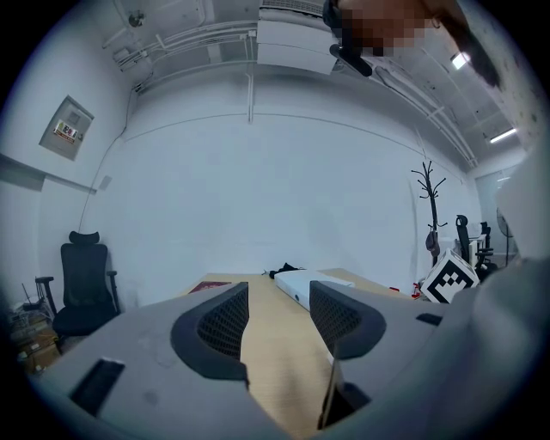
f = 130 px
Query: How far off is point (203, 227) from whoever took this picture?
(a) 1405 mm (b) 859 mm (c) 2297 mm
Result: b
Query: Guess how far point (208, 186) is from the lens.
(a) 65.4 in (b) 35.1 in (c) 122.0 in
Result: b
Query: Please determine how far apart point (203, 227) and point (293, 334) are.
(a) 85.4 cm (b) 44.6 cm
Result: a
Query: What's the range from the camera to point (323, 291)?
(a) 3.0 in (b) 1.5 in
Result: a
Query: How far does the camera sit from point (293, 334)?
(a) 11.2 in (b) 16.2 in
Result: a
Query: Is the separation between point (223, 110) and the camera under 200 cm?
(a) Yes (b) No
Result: a
